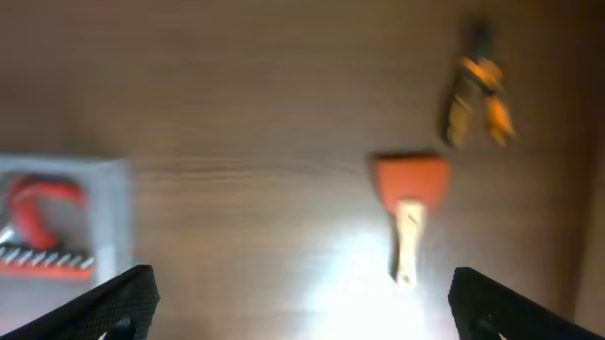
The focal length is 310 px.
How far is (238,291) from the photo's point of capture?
39.7 cm

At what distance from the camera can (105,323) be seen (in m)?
0.072

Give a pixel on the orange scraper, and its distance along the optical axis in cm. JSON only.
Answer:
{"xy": [408, 184], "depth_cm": 39.5}

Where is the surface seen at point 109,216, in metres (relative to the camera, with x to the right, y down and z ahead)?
(-0.221, 0.056, 0.353)

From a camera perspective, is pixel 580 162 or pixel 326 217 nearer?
pixel 326 217

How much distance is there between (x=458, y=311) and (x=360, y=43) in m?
0.336

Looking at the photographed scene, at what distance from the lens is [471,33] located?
1.264ft

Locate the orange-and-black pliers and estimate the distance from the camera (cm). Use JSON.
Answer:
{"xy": [497, 115], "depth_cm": 41.2}

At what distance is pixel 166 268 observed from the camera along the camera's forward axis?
1.233 ft

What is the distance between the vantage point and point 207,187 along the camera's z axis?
0.366 meters

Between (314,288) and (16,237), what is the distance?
13.98 inches

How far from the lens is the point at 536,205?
449 millimetres

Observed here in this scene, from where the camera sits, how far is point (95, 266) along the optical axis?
1.183 feet

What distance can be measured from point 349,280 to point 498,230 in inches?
9.20

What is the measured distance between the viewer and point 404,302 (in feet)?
1.447

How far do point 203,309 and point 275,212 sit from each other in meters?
0.158

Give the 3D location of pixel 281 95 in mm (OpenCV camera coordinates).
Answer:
(-22, -86, 361)

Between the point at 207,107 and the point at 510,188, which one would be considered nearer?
the point at 207,107

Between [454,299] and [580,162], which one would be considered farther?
[580,162]
